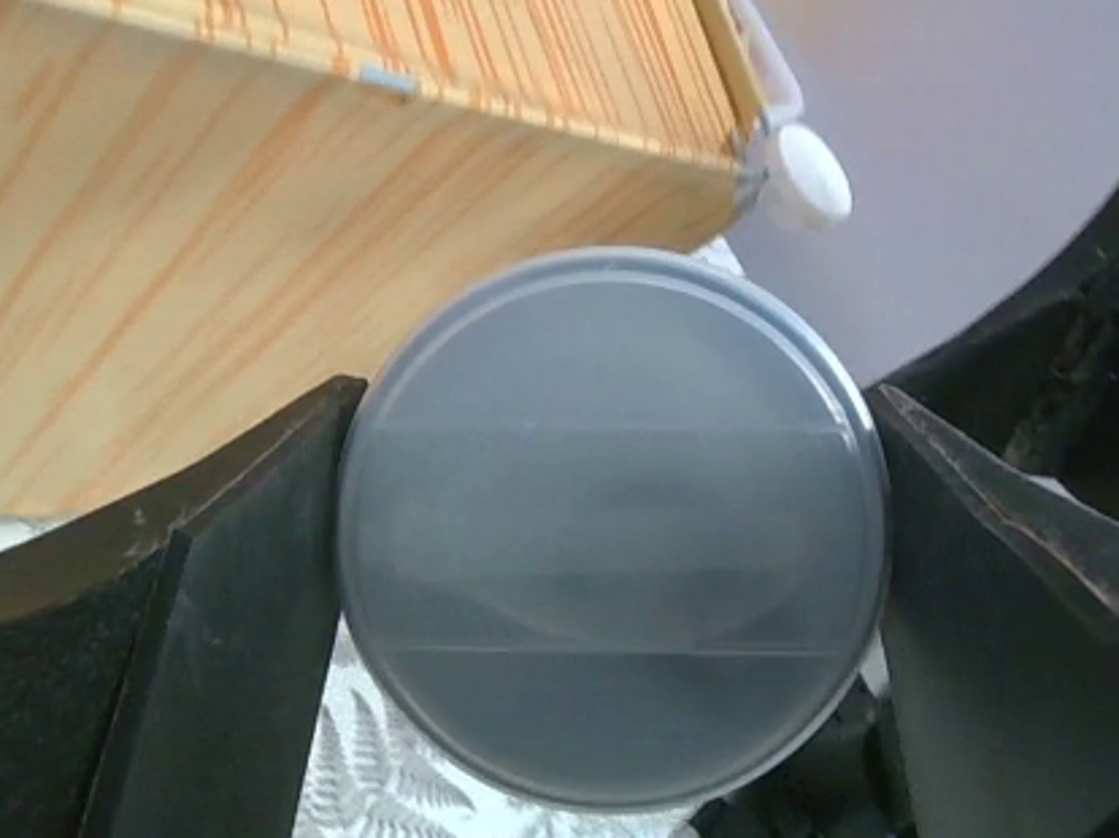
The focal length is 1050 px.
If the photo is cropped starting at the lower edge, would the pull-tab lid near (612, 485) be removed before the white cap near (804, 195)?
Answer:
Yes.
If you rotated the image a full 360 degrees, which side of the white cap near (804, 195) would the pull-tab lid near (612, 485) be on, right or left?
Answer:
Left.
If a lamp at the camera lit two equally pale objects, which would get less light, the white cap near (804, 195) or the pull-tab lid near (612, 485)?
Answer:
The white cap.
After turning the picture upside down, would the pull-tab lid near (612, 485) end up nearer the top edge than the white cap near (804, 195)?
Answer:
Yes.
If the wrist camera were rolled a half turn about its viewing axis before the shot, which side of the white cap near (804, 195) would the pull-tab lid near (612, 485) appear on, right or left?
Answer:
Right.
If the left arm grips the white cap near (804, 195) across its width and the right arm grips the pull-tab lid near (612, 485) the same way, which arm's gripper is open narrower, left arm or right arm?
Answer:
Left arm.
